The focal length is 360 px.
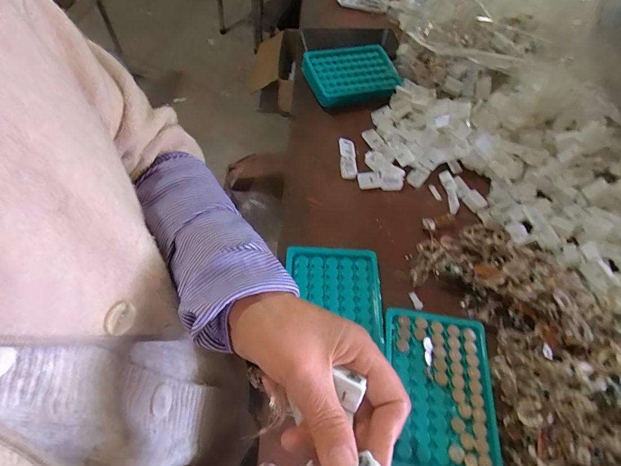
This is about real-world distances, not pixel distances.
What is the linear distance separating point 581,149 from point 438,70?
0.21 metres

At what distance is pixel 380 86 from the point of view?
0.55 m

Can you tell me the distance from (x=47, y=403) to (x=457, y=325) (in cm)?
32.7

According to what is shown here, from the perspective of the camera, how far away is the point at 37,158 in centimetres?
19.3

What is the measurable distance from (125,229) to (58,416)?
0.11 metres

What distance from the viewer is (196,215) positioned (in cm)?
29.0

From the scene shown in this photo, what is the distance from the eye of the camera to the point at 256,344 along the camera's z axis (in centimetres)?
22.5

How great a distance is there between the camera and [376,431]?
0.21 m

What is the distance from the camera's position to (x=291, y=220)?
431mm

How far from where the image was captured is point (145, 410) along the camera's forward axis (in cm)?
27.5

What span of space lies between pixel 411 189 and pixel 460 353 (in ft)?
0.70

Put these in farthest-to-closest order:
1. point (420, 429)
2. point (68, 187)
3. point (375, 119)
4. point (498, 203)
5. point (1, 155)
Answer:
1. point (375, 119)
2. point (498, 203)
3. point (420, 429)
4. point (68, 187)
5. point (1, 155)

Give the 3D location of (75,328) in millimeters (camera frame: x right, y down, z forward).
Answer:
(-141, 57, 217)

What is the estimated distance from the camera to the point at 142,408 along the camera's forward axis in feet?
0.90

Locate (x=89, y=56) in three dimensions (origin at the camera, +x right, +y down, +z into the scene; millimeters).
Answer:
(-165, -132, 271)

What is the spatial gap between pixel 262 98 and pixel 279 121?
0.481 feet

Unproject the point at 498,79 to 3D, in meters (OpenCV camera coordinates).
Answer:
(0.259, -0.210, 0.498)

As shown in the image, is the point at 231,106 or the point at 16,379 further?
the point at 231,106

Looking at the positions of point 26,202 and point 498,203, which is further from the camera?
point 498,203

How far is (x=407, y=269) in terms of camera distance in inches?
15.50

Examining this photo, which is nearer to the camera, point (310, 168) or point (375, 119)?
point (310, 168)

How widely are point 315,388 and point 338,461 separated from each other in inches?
1.48

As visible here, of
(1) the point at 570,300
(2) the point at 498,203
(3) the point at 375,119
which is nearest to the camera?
(1) the point at 570,300
